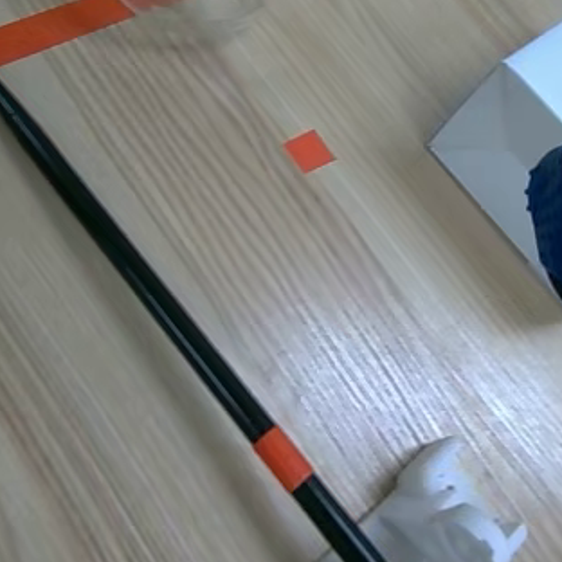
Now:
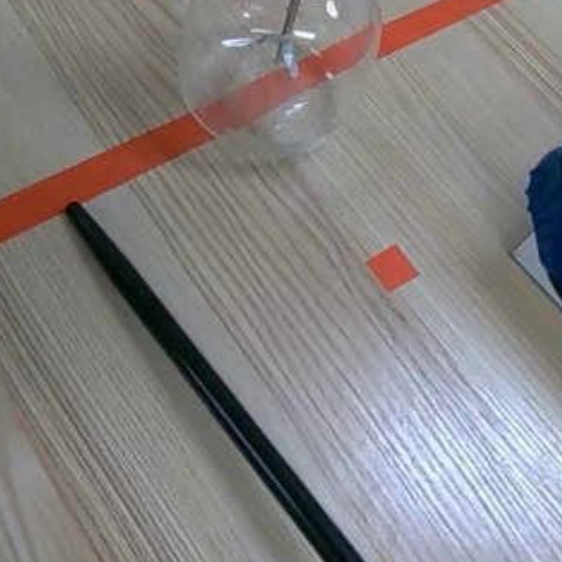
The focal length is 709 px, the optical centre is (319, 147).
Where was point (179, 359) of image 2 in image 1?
[89, 223]
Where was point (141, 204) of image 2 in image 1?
[55, 75]
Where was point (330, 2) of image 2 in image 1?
out of view
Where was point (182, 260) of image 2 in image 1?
[97, 131]
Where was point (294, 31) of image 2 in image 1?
out of view
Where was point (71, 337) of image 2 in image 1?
out of view
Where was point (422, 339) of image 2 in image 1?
[335, 219]
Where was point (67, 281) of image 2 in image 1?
out of view
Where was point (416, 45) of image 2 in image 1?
out of view
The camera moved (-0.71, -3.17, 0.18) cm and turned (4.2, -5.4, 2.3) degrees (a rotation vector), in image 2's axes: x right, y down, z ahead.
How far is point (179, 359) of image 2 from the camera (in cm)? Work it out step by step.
Match in image 1: (89, 223)
Lens distortion: small
With the camera's turn undone = (89, 223) rotated by (-4.2, 5.4, -2.3) degrees = (163, 281)
Shift in y = 281 - 359 = -78 px
Pixels from centre = 281 - 147 = 134 px
Depth = (focal length * move down - pixels from centre * move ahead) / shift = (709 * (-3.17) - 134 * 0.18) / (-78) = (-2247.53 - 24.12) / (-78) = -2271.65 / (-78) = 29.1 cm
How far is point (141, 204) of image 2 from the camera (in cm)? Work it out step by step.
Match in image 1: (55, 75)
Lens distortion: small
With the camera's turn undone = (55, 75) rotated by (-4.2, 5.4, -2.3) degrees = (128, 138)
Shift in y = 138 - 204 = -66 px
Pixels from centre = 138 - 147 = -9 px
Depth = (focal length * move down - pixels from centre * move ahead) / shift = (709 * (-3.17) - (-9) * 0.18) / (-66) = (-2247.53 - (-1.62)) / (-66) = -2245.91 / (-66) = 34.0 cm
